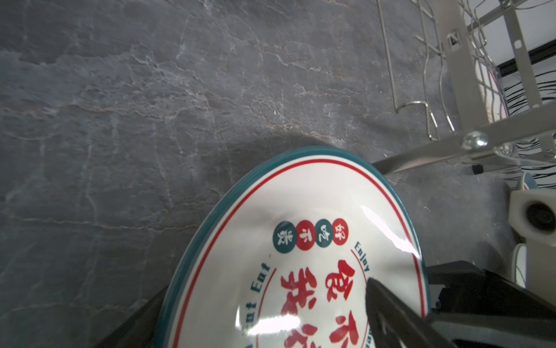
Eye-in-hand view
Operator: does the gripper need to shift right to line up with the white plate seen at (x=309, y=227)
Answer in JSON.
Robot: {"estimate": true}
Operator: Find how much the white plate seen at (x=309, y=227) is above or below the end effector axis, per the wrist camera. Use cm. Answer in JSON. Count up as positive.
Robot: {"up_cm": 0.3}
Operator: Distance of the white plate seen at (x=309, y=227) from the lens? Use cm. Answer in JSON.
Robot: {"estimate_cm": 12.7}
